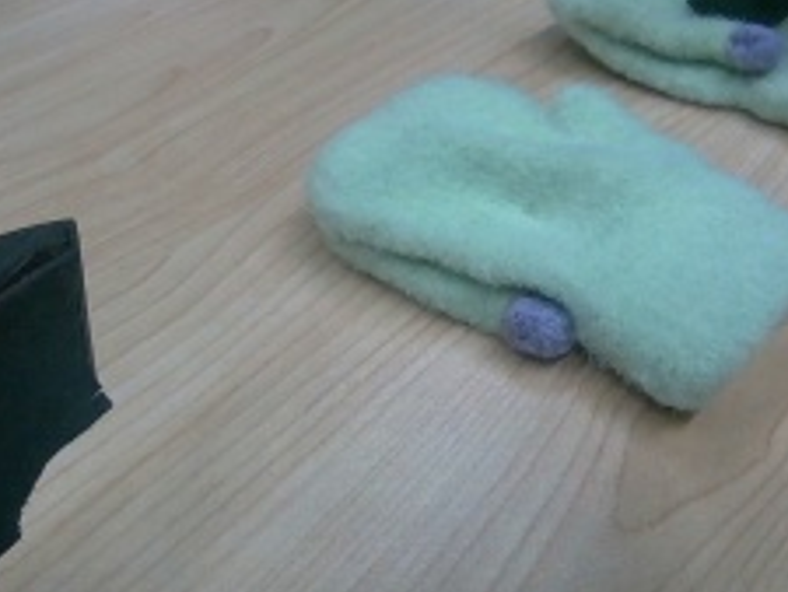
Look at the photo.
Input: What is the depth value of the purple pom-pom near (537, 331) in cm?
Output: ~16 centimeters
Input: The cloth near (492, 197) is how far from the camera in cm?
Output: ~18 centimeters
